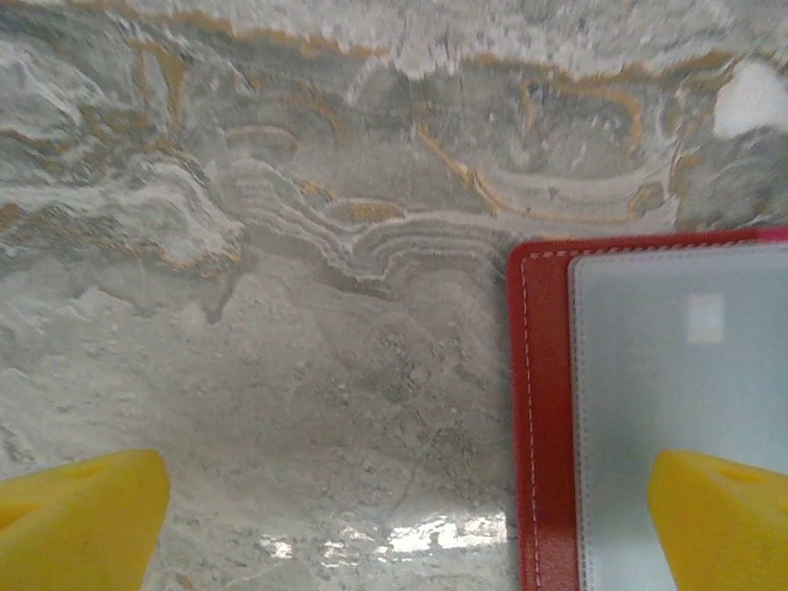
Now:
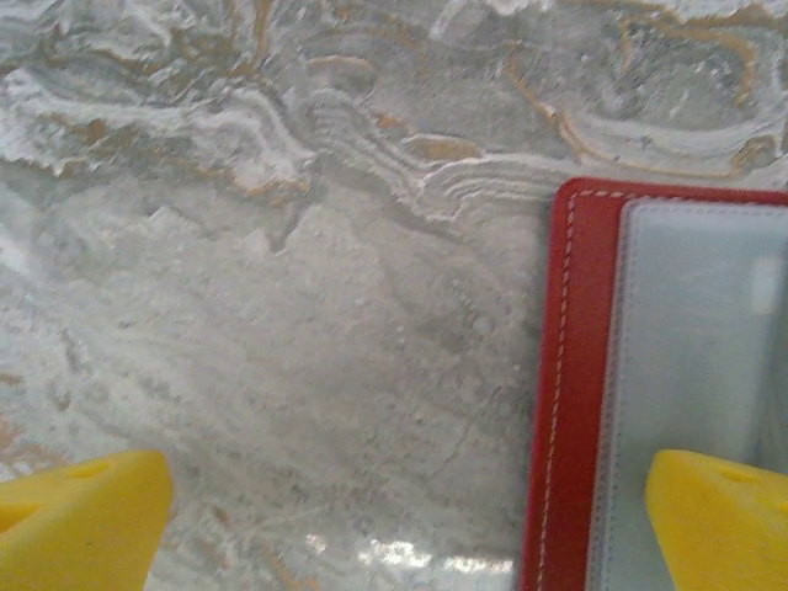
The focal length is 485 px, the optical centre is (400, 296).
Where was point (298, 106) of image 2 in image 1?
[221, 178]
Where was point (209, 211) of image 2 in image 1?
[141, 288]
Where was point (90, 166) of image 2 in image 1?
[8, 252]
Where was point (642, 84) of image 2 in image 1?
[545, 139]
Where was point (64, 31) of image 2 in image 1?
out of view
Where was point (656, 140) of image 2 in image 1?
[562, 191]
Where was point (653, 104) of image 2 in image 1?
[556, 157]
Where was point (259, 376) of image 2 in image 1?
[209, 444]
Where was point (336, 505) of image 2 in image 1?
[298, 556]
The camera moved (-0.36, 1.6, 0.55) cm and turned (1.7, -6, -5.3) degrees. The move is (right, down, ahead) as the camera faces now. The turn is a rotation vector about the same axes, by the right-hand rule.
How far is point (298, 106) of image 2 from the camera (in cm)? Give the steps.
Same point in image 1: (221, 178)
Lens distortion: small
With the camera's turn undone = (221, 178) rotated by (-1.7, 6, 5.3) degrees = (288, 183)
Disparity in y = 183 − 106 = 77 px
Pixels from centre = 183 − 296 = -113 px
Depth = (focal length × move down − pixels from centre × move ahead) ÷ disparity = (485 × 1.6 − (-113) × 0.55) ÷ 77 = (776 − (-62.15)) ÷ 77 = 838.15 ÷ 77 = 10.9 cm
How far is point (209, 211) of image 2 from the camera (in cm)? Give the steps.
Same point in image 1: (141, 288)
Lens distortion: small
With the camera's turn undone = (141, 288) rotated by (-1.7, 6, 5.3) degrees = (204, 282)
Disparity in y = 282 − 211 = 71 px
Pixels from centre = 282 − 296 = -14 px
Depth = (focal length × move down − pixels from centre × move ahead) ÷ disparity = (485 × 1.6 − (-14) × 0.55) ÷ 71 = (776 − (-7.7)) ÷ 71 = 783.7 ÷ 71 = 11.0 cm
